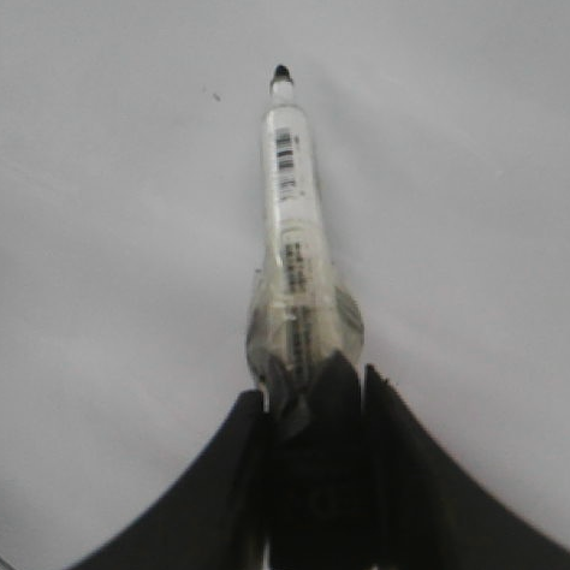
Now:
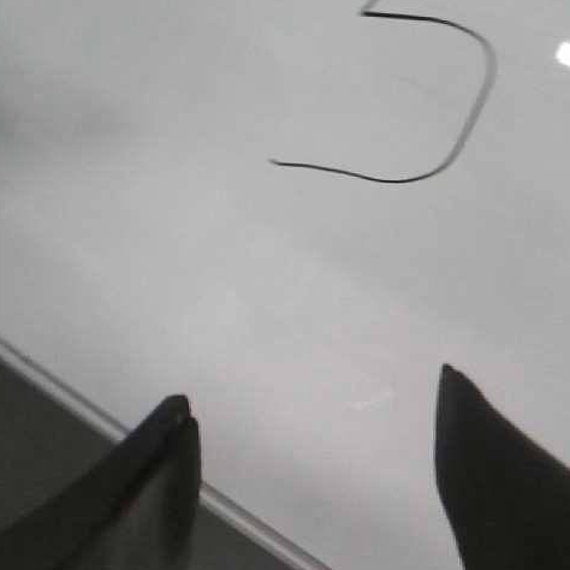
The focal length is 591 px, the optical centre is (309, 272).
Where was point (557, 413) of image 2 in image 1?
out of view
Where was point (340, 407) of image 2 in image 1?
out of view
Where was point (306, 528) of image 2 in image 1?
out of view
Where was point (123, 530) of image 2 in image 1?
on the gripper
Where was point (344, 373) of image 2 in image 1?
out of view
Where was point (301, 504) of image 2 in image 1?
out of view
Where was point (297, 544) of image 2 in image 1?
out of view
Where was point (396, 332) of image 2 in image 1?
out of view
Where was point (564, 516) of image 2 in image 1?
on the gripper
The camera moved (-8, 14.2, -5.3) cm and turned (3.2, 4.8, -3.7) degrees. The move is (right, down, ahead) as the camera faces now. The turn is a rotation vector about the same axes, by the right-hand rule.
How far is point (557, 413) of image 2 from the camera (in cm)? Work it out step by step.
Match in image 1: out of view, so can't triangulate
Estimated depth ≈ 31.0 cm
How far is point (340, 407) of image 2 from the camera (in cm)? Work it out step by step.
Match in image 1: out of view, so can't triangulate
Estimated depth ≈ 35.8 cm
